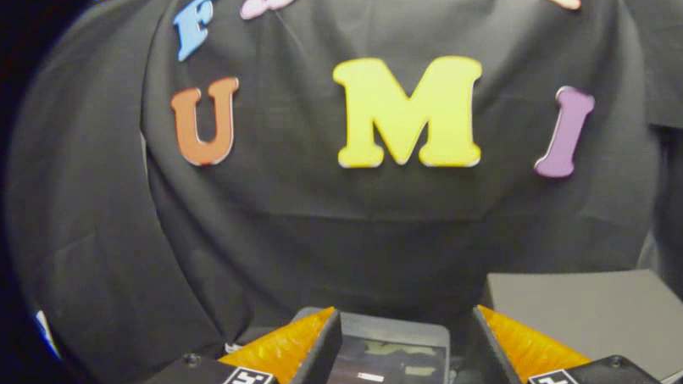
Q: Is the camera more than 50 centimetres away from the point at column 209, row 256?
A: Yes.
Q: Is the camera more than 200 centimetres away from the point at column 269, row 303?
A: No.
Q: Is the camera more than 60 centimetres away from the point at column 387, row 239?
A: Yes.
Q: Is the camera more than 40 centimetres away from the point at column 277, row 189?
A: Yes.
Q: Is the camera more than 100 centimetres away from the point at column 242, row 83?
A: No.
